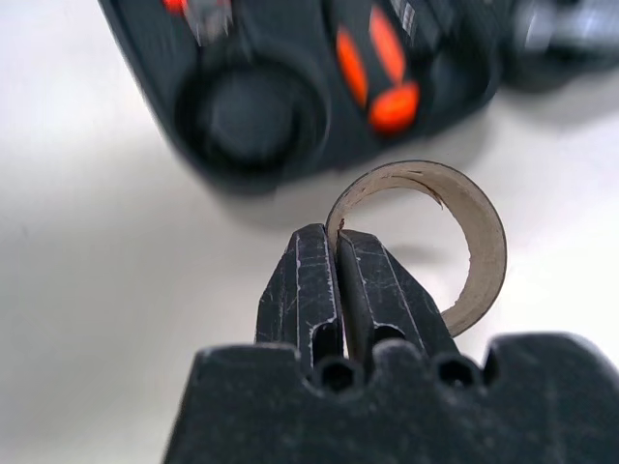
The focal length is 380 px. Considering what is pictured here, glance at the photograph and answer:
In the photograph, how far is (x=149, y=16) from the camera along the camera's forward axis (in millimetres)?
156

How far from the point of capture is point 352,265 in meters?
0.08

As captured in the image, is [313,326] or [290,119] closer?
[313,326]

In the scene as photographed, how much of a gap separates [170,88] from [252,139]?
0.04 m

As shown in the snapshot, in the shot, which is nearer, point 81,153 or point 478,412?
point 478,412

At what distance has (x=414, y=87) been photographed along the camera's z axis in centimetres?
16.3

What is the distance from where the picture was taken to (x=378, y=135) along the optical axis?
15.6 cm

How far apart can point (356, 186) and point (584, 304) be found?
12.2 cm

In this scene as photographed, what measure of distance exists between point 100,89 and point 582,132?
228mm

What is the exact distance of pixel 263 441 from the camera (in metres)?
0.05

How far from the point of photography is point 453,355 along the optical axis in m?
0.06

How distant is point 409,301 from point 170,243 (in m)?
0.11

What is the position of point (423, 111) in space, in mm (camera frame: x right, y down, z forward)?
(50, -50, 163)

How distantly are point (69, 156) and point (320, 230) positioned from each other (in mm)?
122

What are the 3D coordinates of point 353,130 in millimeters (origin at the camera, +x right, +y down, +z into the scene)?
(19, -40, 155)

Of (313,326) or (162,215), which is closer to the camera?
(313,326)

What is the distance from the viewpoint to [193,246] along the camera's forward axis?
6.13 inches

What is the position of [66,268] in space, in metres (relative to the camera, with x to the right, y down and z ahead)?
(-0.096, 0.016, 0.152)

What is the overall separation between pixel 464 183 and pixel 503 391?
0.333ft

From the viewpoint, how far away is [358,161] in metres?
0.15

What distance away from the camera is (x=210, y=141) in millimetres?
149
